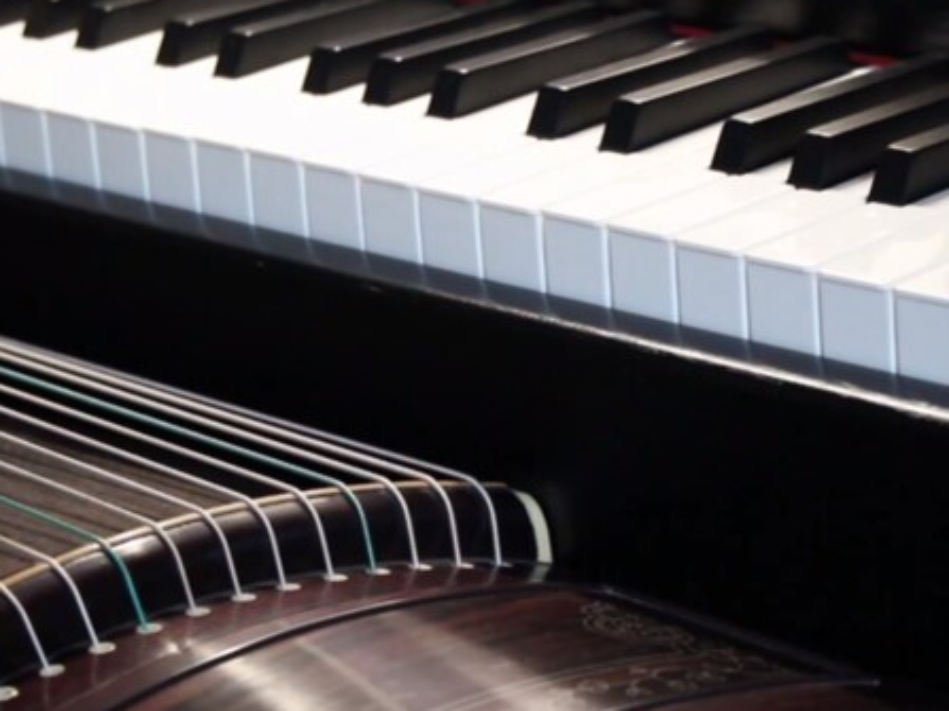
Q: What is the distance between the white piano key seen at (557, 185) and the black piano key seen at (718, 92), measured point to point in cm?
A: Approximately 9.6 centimeters.
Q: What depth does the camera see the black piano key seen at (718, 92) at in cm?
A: Approximately 114.3 centimeters.
